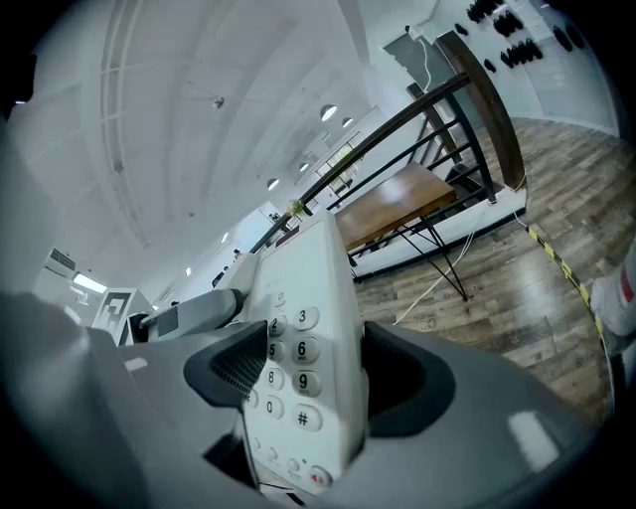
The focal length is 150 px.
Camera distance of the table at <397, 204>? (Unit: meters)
0.782 m.
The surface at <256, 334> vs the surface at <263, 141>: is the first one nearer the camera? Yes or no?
Yes.
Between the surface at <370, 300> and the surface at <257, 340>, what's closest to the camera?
The surface at <257, 340>.
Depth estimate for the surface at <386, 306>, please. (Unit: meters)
0.995 m.
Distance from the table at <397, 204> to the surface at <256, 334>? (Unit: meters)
0.925 m.
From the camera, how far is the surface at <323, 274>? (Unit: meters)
0.097 m.
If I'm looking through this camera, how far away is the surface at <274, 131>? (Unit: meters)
5.005 m.
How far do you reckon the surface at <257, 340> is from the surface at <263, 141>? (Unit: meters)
7.249 m.
